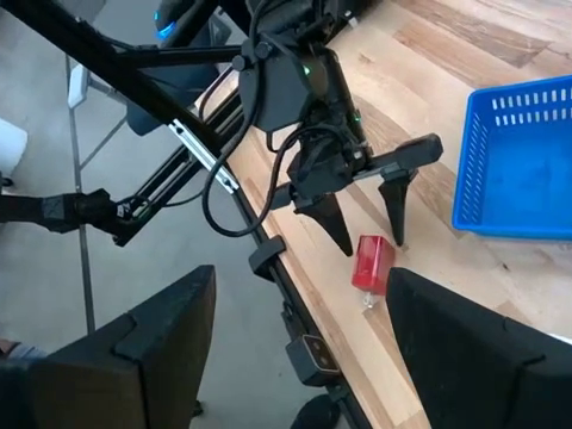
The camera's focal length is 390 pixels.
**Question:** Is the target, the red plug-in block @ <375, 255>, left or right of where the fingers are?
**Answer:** right

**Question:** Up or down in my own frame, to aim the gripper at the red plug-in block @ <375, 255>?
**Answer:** down

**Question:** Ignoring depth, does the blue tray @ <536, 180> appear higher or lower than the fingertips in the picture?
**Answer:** higher

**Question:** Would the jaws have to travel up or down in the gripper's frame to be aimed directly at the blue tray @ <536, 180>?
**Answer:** down

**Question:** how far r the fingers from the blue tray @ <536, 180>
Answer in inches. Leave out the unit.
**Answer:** 14.9

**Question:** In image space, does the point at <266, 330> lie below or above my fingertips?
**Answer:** below

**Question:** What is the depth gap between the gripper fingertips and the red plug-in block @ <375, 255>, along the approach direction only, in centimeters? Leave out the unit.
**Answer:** 27.0

